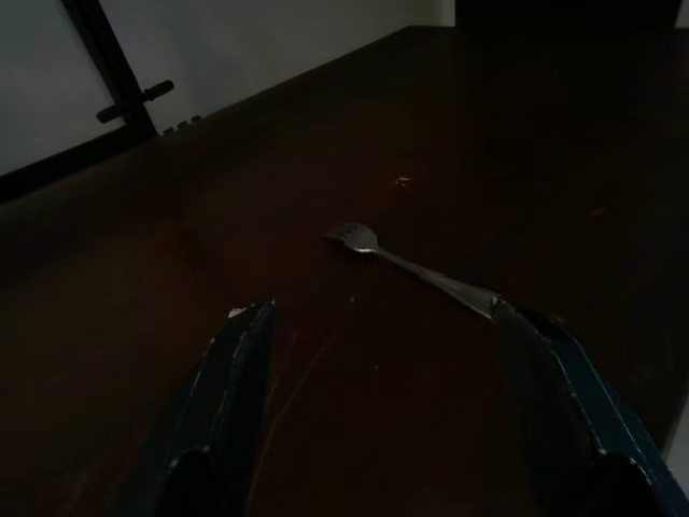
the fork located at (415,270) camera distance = 11.7 inches
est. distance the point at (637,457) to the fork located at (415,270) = 9.2 inches
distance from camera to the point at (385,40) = 34.6 inches
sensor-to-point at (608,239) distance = 11.8 inches
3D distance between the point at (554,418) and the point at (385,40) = 36.3 inches
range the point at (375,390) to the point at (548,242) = 6.6 inches
